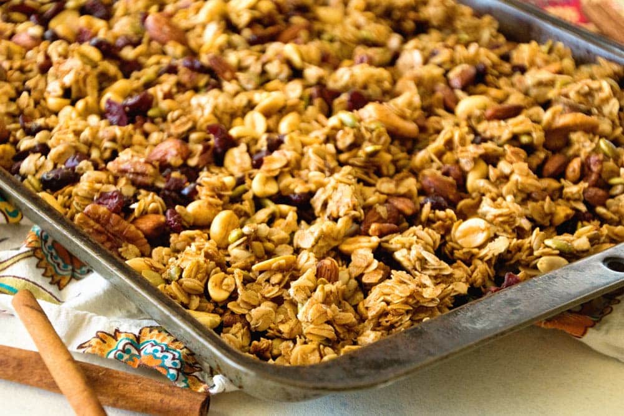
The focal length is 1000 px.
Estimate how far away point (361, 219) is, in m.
0.387
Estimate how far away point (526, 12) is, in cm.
47.7
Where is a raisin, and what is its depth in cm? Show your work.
Position in the image: (58, 178)
Edges: (40, 181), (79, 174)
Span in the image = √((79 − 40)² + (181 − 174)²) = 40 px
Actual span ≈ 1.6 cm
Depth = focal length × actual span / span in the image = 1000 × 1.6 / 40 = 40.0 cm
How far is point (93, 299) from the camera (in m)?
0.377
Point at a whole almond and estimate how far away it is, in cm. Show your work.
Position in the image: (164, 29)
Edges: (145, 19), (186, 42)
Span in the image = √((186 − 145)² + (42 − 19)²) = 47 px
Actual span ≈ 2.2 cm
Depth = focal length × actual span / span in the image = 1000 × 2.2 / 47 = 46.8 cm
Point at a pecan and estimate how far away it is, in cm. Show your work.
Position in the image: (110, 229)
Edges: (78, 213), (150, 249)
Span in the image = √((150 − 78)² + (249 − 213)²) = 80 px
Actual span ≈ 3.0 cm
Depth = focal length × actual span / span in the image = 1000 × 3.0 / 80 = 37.5 cm
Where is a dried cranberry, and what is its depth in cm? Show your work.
Position in the image: (220, 141)
Edges: (218, 124), (222, 164)
Span in the image = √((222 − 218)² + (164 − 124)²) = 40 px
Actual span ≈ 1.7 cm
Depth = focal length × actual span / span in the image = 1000 × 1.7 / 40 = 42.5 cm
